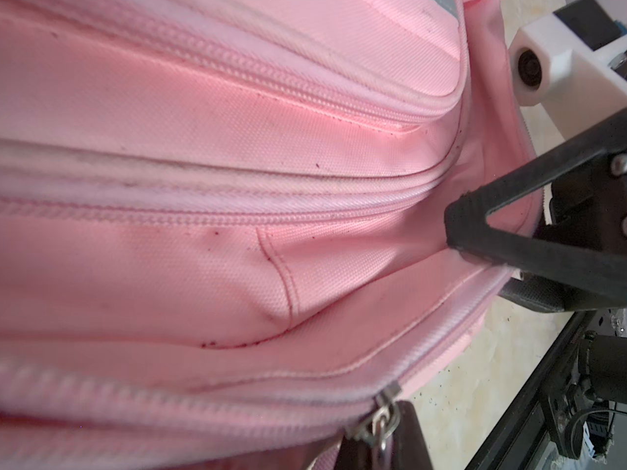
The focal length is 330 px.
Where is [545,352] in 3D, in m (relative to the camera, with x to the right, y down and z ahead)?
(0.238, 0.113, 0.299)

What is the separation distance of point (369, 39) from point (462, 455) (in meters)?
0.26

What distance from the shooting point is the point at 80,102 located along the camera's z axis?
7.5 cm

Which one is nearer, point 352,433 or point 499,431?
point 352,433

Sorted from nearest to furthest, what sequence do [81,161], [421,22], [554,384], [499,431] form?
[81,161] → [421,22] → [499,431] → [554,384]

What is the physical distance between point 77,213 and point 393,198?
0.298 feet

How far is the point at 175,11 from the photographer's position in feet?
0.26

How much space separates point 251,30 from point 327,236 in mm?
56

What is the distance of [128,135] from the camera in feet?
0.25

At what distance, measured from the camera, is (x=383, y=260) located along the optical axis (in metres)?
0.12

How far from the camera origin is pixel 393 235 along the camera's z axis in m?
0.12

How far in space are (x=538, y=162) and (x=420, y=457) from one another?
0.341 ft

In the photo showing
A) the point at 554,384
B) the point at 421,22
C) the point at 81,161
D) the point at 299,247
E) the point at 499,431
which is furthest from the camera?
the point at 554,384

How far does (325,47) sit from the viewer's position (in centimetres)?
9.7

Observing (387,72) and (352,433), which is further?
(387,72)

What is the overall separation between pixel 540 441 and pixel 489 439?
0.08 metres

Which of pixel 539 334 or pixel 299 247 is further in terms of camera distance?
pixel 539 334

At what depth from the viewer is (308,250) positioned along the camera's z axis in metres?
0.10

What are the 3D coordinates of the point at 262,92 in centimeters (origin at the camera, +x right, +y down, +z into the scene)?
(-1.3, -3.6, 9.3)

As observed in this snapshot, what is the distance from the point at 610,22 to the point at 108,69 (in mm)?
201

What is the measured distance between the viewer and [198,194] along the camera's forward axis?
84 mm

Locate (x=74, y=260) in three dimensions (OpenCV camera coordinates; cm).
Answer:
(-4.6, 0.5, 7.6)

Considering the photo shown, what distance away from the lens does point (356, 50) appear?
0.11m
